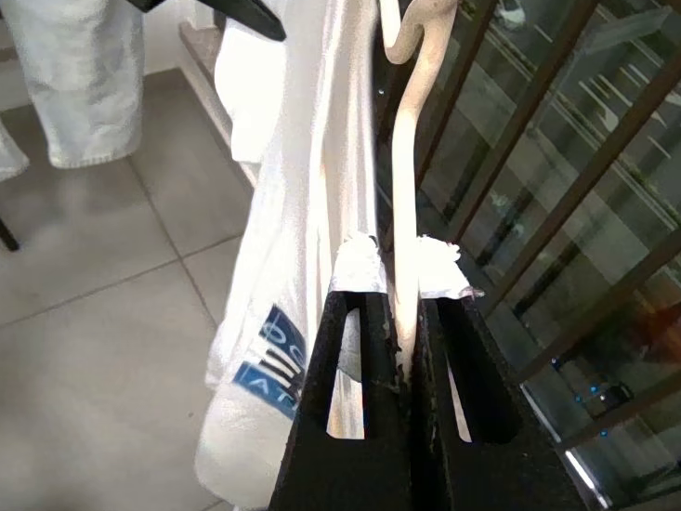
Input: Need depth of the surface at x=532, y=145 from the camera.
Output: Somewhere near 831mm.
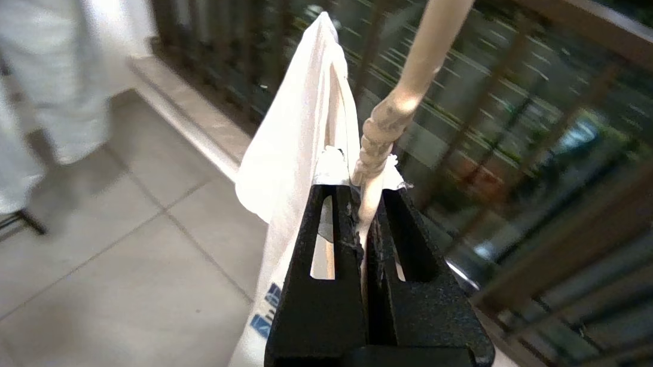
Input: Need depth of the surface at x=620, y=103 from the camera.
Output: Somewhere near 547mm.
